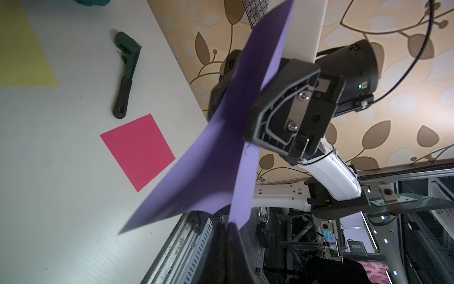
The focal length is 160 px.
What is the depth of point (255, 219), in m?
0.875
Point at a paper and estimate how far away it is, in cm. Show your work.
Location: (136, 143)
Edge pixels: (118, 163), (162, 135)
Size in pixels = √((162 − 118)² + (163 − 135)²) = 52 px
Physical size ≈ 13.7 cm
Distance from the camera = focal length × physical size / size in pixels = 160 × 13.7 / 52 = 42.2 cm
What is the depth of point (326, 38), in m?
0.500
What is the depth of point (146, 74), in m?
0.473
